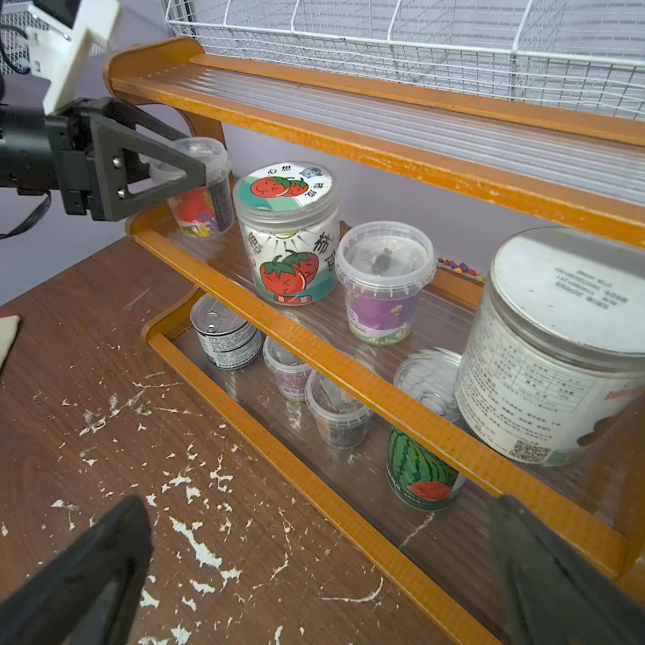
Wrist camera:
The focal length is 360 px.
gripper lateral delta to the small cup at 287,371 (centimeters): 3 left
the jar offset from the gripper tips along pointing direction (centimeters): 20
measured fingertip distance to the big tin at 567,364 (centimeters): 13
the watermelon can at 422,472 lateral offset from the fingertips (centimeters): 8 right
finger-to-pull-tab can at 222,335 gap (centimeters): 32
Own-frame vertical end effector shift toward the jar: up
claw tip to the purple-labelled cup at 383,301 distance (centimeters): 17
